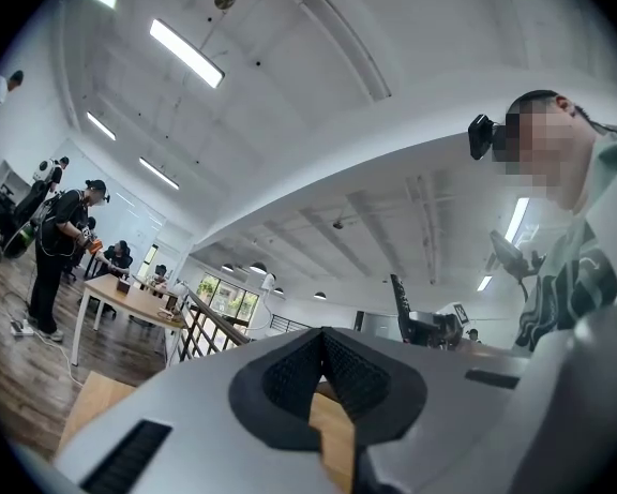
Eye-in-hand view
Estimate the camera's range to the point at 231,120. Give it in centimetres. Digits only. 228.4
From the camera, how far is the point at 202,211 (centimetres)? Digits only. 448.6
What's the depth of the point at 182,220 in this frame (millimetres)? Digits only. 4149
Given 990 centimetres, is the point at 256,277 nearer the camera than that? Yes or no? yes
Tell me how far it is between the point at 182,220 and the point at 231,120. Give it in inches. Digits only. 131.5
